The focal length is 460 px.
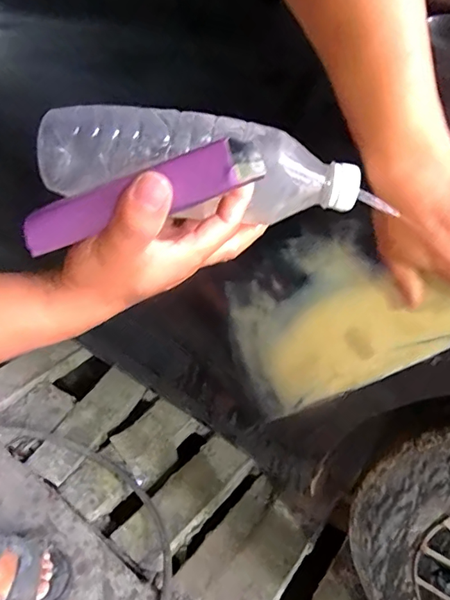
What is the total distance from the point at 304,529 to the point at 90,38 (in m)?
0.918

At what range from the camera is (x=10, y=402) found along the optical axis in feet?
3.697

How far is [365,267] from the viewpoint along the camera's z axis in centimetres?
42.7

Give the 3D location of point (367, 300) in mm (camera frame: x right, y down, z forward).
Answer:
(135, 1, 440)

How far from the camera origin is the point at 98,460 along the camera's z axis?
101.6 centimetres

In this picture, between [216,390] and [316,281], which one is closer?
[316,281]

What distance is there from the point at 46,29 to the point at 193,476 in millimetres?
856

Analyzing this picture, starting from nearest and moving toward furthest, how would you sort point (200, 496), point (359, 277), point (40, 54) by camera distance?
point (359, 277)
point (40, 54)
point (200, 496)

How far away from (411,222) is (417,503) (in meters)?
0.380

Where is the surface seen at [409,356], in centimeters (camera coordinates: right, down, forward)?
(17.2, 5.3, 43.3)

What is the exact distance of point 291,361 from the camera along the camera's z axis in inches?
21.46

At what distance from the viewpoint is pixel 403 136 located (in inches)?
12.33

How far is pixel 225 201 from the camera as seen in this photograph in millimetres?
305

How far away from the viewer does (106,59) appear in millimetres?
559

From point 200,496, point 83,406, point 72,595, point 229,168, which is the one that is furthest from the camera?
point 83,406

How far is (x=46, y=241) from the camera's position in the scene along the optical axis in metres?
0.281

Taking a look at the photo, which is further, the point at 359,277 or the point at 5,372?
the point at 5,372

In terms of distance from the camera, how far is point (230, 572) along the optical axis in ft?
2.787

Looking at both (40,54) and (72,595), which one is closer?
(40,54)

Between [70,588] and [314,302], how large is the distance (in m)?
0.636

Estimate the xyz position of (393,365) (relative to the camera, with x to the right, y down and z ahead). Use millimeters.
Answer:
(164, 64, 450)

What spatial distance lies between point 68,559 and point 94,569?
0.049 m

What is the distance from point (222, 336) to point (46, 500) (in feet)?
1.528
